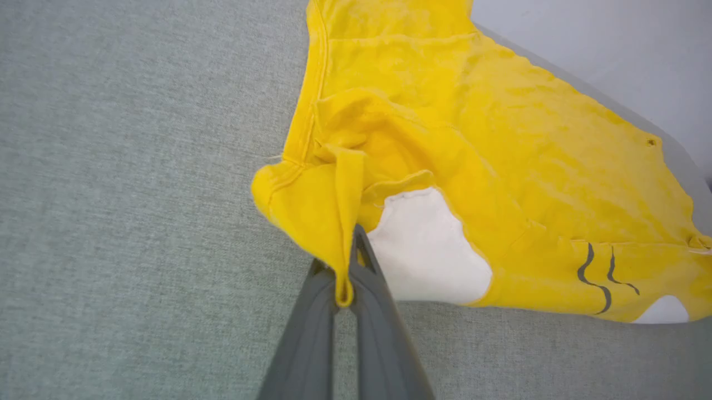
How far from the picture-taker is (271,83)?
0.522 ft

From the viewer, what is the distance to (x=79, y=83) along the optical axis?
0.127 meters

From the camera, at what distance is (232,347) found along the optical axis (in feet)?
0.365

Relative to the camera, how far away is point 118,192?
11.5 cm

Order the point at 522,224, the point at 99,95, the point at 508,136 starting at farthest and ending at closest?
1. the point at 508,136
2. the point at 522,224
3. the point at 99,95

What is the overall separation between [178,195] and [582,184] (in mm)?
292

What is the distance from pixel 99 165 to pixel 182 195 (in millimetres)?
38

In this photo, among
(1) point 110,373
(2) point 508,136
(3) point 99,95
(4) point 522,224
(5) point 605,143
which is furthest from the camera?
(5) point 605,143

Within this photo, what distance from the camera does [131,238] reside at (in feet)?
0.366

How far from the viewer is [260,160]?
13.8 cm

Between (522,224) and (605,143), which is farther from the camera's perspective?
(605,143)

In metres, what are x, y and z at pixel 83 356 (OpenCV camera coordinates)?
(-0.099, 0.060, 0.096)

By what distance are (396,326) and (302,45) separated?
18.3 centimetres

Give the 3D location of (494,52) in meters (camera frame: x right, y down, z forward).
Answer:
(0.144, -0.145, 0.269)

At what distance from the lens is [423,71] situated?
208mm

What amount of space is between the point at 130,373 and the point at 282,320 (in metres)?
0.058

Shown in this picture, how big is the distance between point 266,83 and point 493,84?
0.195m

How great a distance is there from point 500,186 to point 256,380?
0.540ft

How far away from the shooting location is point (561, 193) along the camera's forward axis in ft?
0.682

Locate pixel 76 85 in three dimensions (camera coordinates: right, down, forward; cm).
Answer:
(-13.4, -5.4, 12.6)

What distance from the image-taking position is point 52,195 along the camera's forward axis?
0.107 metres

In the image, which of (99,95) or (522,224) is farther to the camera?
(522,224)

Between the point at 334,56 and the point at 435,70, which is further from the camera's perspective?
the point at 435,70
